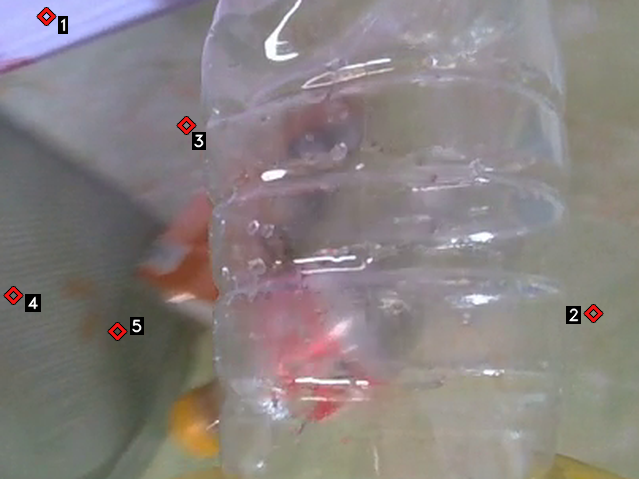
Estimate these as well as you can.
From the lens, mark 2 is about 236mm away.
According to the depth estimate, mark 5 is 327mm from the camera.
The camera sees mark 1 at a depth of 606mm.
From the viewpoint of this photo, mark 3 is 454mm away.
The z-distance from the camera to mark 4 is 281mm.
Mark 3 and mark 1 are 257mm apart.
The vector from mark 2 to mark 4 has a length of 247mm.
